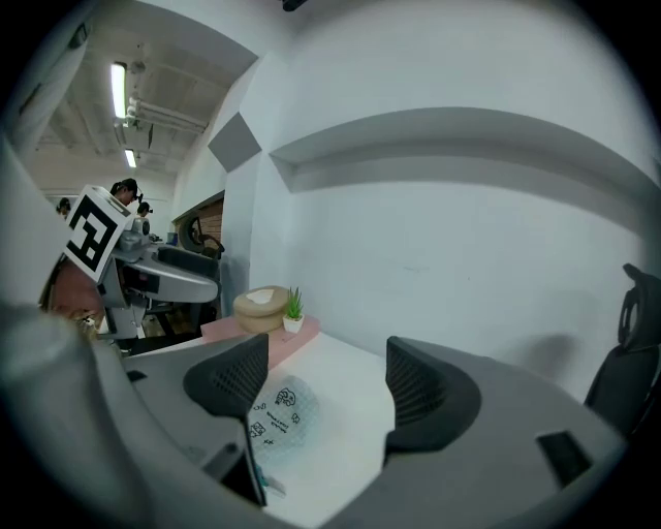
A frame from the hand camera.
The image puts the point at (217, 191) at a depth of 0.99 metres.
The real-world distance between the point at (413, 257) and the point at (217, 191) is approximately 1.35 metres.
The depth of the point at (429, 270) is 0.43 metres.
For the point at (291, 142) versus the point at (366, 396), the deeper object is the point at (291, 142).
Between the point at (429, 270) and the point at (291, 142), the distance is 0.66 metres.
